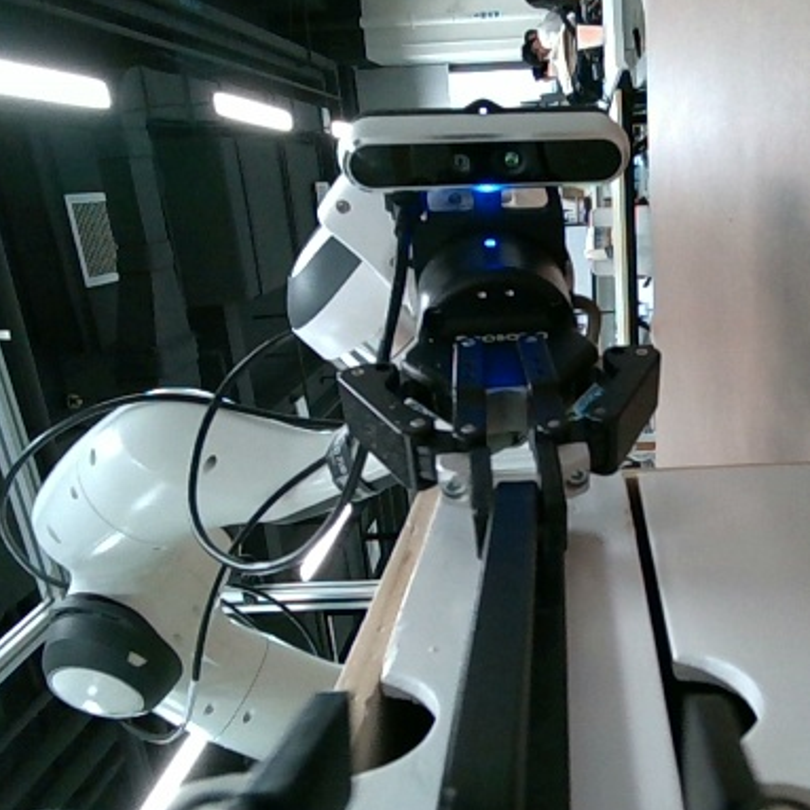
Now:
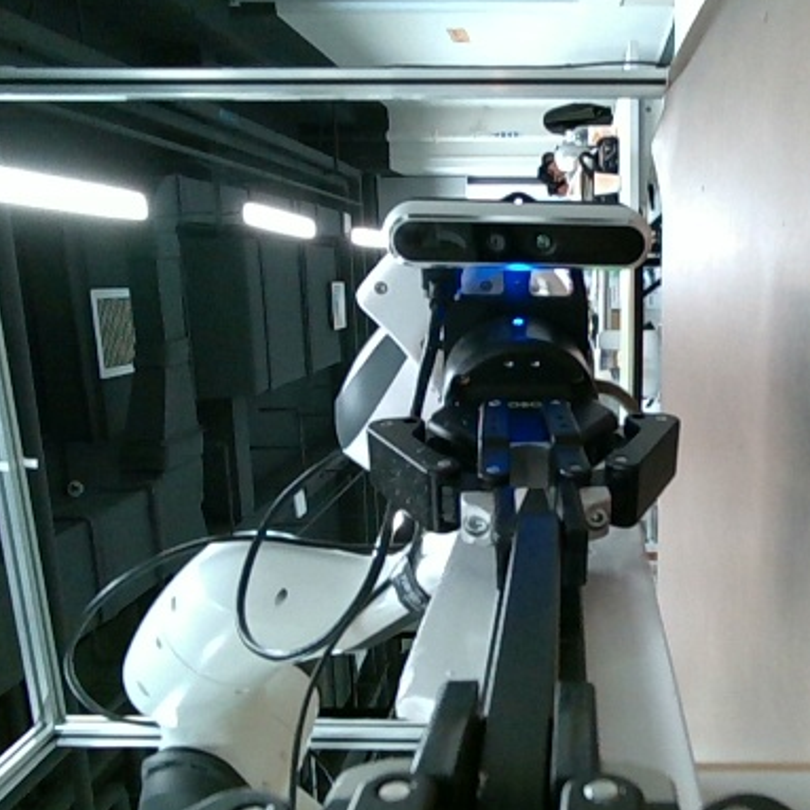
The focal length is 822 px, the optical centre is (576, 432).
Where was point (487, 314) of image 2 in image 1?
moved
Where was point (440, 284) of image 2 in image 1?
moved
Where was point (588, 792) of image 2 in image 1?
on the gripper
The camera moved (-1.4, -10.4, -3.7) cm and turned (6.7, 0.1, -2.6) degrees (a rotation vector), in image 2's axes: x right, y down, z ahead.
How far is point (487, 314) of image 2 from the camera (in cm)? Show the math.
Same point in image 1: it moved, so can't triangulate
Depth: about 33.5 cm
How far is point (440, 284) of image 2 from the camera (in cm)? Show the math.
Same point in image 1: it moved, so can't triangulate
Depth: about 34.5 cm
